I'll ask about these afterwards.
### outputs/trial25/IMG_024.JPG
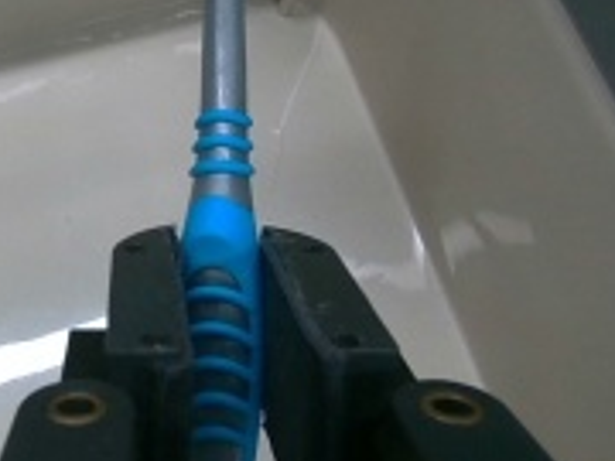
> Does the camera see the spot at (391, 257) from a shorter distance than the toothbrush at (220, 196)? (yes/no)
no
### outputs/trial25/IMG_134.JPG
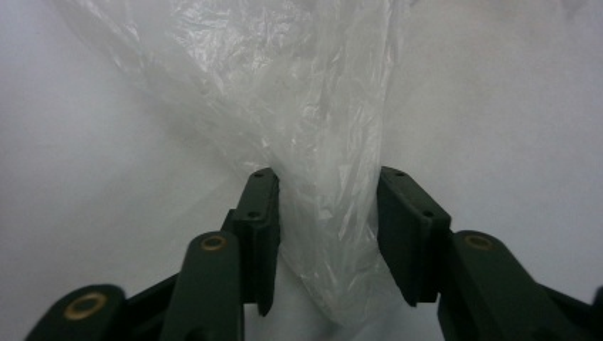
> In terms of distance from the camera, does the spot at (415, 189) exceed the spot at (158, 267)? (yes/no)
no
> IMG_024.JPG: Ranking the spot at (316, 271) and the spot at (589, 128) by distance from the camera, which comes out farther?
the spot at (589, 128)
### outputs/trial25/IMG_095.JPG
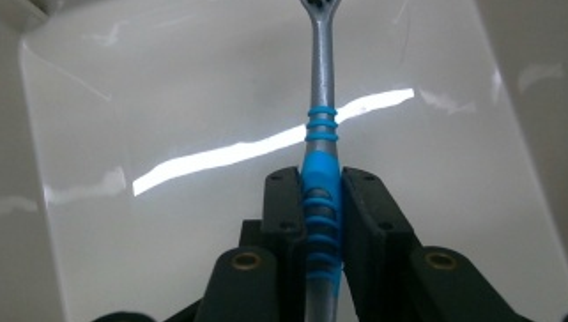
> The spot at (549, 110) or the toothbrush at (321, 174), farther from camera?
the spot at (549, 110)
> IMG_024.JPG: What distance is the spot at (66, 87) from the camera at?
about 199 mm
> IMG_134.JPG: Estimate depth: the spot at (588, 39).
about 138 mm
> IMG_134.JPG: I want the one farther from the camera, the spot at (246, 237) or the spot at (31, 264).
the spot at (31, 264)
